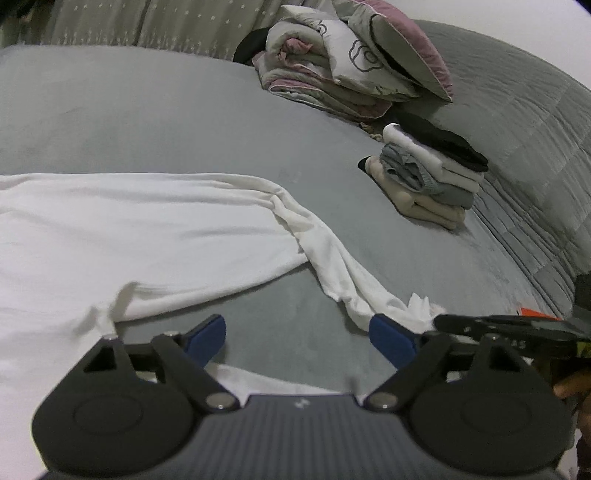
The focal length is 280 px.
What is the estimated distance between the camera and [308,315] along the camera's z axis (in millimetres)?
206

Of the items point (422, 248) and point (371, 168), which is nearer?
point (422, 248)

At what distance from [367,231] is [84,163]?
1.154 feet

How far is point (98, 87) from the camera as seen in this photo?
35.6 centimetres

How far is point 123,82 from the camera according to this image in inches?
16.35

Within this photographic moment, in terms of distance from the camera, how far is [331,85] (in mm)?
810

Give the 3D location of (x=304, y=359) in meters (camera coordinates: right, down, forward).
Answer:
(0.001, 0.072, 0.176)

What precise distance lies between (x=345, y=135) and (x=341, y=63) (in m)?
0.277

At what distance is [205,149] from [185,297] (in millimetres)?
238

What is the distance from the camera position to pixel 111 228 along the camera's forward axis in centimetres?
17.6

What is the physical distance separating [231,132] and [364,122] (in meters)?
0.674

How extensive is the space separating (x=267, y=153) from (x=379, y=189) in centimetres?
22.2

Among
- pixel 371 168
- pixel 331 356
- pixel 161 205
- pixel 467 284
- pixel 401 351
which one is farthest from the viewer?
pixel 371 168

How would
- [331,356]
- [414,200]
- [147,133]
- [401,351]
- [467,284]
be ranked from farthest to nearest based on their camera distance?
[414,200] → [467,284] → [147,133] → [331,356] → [401,351]

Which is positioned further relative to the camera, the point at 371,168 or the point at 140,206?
the point at 371,168

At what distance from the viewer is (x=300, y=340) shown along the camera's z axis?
186mm

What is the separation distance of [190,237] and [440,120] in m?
0.902

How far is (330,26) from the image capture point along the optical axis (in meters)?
0.728

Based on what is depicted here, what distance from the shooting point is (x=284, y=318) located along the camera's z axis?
0.637ft

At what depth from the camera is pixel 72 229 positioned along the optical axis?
15.5 centimetres

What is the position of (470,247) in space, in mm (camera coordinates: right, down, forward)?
(350, -11, 496)

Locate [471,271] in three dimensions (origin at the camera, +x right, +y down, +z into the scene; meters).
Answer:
(0.292, 0.033, 0.410)
